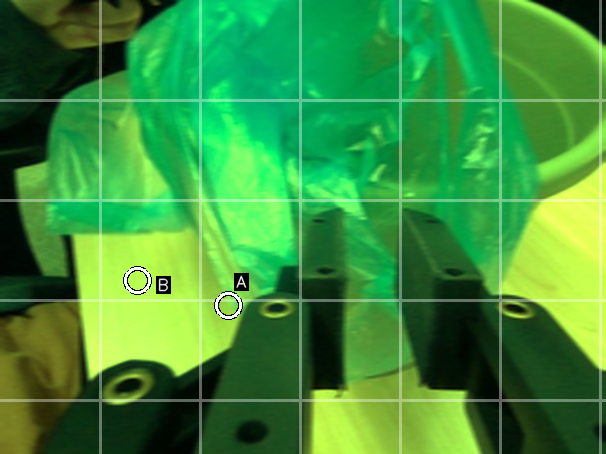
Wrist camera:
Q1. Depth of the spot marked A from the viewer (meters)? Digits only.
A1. 0.332

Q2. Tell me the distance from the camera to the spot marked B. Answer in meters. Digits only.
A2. 0.354

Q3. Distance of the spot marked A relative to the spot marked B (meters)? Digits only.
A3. 0.084

